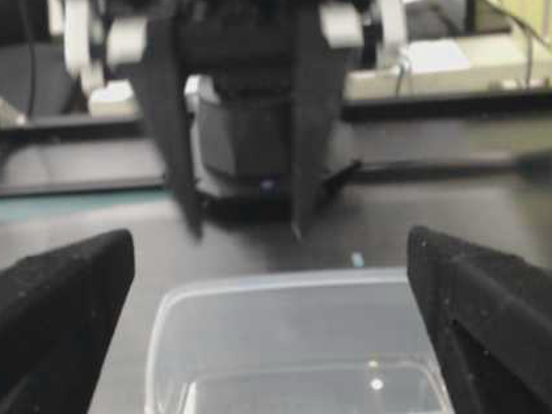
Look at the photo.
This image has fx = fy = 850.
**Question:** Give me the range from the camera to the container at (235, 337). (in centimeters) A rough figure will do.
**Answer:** Around 54 cm.

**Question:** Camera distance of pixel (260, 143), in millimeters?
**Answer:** Looks like 708 mm.

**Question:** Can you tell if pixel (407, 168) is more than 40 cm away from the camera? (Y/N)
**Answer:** Y

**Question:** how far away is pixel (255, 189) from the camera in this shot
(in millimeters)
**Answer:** I'd estimate 721 mm.

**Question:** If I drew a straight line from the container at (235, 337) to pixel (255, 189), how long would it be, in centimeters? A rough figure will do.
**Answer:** About 20 cm, straight-line.

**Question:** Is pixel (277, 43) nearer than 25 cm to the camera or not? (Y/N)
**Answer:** N

